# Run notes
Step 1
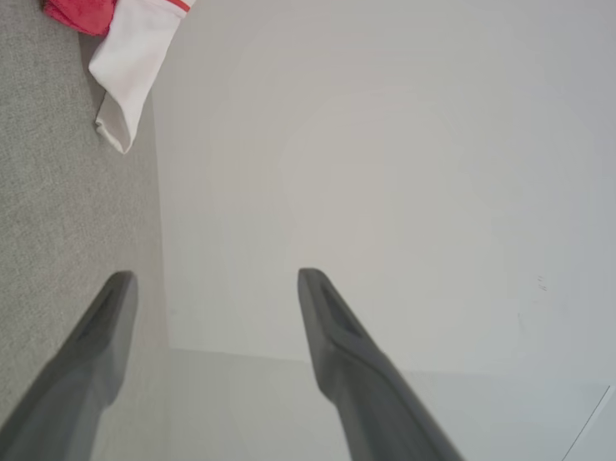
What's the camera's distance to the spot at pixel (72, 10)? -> 0.167 meters
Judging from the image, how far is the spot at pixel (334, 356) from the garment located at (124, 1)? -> 0.201 meters
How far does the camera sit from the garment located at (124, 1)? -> 0.189 meters
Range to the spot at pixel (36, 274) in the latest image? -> 0.177 meters
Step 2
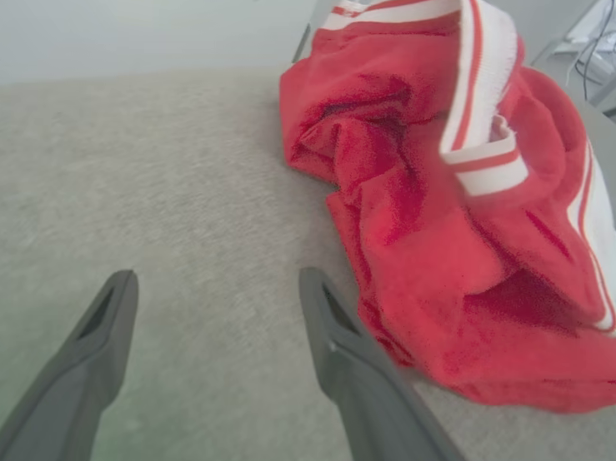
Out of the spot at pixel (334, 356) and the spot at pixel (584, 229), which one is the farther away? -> the spot at pixel (584, 229)
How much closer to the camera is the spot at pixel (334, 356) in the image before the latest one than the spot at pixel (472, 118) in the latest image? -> 0.084 meters
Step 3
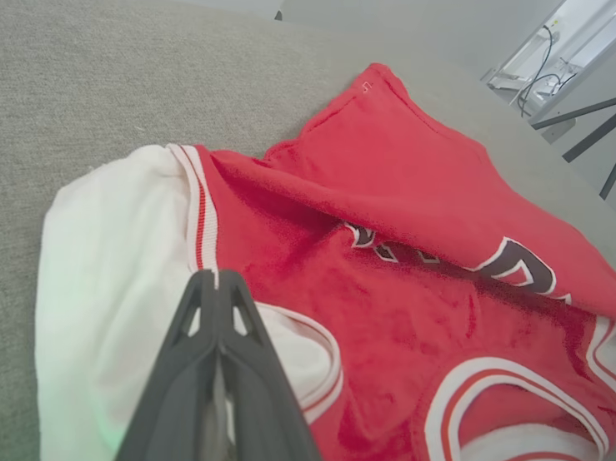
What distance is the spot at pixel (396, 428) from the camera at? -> 0.177 meters
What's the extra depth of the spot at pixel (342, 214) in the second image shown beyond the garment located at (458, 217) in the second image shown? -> 0.049 meters
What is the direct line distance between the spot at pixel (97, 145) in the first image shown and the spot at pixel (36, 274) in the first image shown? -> 0.092 meters
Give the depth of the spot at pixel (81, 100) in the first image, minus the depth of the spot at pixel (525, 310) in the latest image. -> -0.074 meters
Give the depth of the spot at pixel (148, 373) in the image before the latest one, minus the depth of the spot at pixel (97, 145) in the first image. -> -0.090 meters
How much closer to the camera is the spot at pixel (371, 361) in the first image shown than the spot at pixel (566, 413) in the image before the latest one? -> 0.135 meters
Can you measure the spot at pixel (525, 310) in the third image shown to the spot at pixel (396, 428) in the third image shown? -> 0.148 meters
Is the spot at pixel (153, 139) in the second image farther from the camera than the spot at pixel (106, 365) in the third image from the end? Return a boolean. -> true
